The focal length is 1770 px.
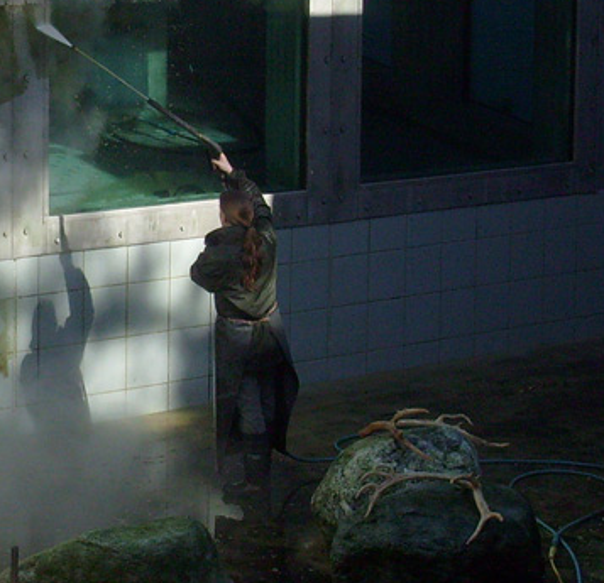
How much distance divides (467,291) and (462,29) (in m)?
1.79

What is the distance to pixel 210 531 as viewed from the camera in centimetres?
902

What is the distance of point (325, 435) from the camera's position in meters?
10.5

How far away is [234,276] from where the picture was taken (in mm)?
9198

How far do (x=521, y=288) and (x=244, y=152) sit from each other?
247cm

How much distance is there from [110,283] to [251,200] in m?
1.51

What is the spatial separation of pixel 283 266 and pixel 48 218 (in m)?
1.75

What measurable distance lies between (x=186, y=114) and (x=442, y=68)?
80.5 inches

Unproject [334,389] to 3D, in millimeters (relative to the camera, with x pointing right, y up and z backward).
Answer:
(207, -636, -11474)

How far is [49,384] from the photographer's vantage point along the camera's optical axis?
10300 mm

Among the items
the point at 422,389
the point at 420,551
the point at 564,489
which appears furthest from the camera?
the point at 422,389

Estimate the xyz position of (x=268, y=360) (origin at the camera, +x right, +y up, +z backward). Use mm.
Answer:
(-179, -367, -9340)

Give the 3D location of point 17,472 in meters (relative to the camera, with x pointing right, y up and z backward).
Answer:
(-1.57, -1.00, -9.70)

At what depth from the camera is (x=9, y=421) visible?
10.2 metres

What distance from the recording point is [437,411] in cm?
1109

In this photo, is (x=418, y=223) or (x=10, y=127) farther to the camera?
(x=418, y=223)

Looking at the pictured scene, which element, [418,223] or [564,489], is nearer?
[564,489]

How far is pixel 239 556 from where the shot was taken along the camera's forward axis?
8651mm

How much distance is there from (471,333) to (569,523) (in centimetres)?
325

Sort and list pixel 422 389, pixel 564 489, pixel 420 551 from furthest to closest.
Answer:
pixel 422 389 > pixel 564 489 > pixel 420 551

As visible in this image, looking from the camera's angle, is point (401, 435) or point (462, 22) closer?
point (401, 435)

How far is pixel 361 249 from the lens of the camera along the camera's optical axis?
38.0 ft

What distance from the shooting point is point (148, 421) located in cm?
1071
